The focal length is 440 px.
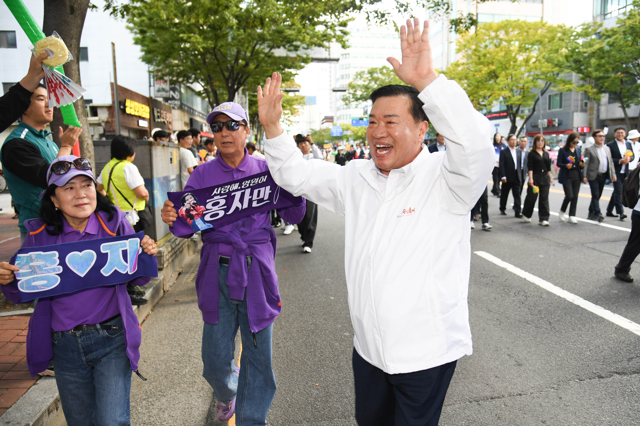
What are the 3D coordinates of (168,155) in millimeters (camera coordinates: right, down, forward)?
(-2570, -972, 7500)

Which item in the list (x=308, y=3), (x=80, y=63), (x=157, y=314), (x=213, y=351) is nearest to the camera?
(x=213, y=351)

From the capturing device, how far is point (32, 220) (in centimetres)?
236

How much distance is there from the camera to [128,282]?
8.46 feet

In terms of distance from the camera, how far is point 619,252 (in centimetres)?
715

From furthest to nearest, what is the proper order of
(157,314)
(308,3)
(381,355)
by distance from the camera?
1. (308,3)
2. (157,314)
3. (381,355)

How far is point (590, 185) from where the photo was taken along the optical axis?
32.7 feet

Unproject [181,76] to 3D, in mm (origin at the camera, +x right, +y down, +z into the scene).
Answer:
(-5809, -5744, 18562)

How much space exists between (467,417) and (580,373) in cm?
118

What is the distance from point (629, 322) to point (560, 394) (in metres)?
1.85

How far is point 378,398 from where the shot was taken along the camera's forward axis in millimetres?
2031

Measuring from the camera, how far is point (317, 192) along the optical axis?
2.29 m

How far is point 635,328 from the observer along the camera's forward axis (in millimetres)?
4289

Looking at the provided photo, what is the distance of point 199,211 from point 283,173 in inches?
35.4

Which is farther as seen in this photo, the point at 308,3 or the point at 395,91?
the point at 308,3

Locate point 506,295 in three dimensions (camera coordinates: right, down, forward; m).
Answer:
(2.28, 1.00, 5.42)

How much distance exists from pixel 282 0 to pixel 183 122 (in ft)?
71.5

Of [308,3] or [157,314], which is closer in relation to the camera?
[157,314]

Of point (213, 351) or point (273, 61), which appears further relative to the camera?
point (273, 61)

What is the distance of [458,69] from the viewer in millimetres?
36062

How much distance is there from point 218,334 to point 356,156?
23047 millimetres

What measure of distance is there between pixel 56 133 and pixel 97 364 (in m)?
3.67

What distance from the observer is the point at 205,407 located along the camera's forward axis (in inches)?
127
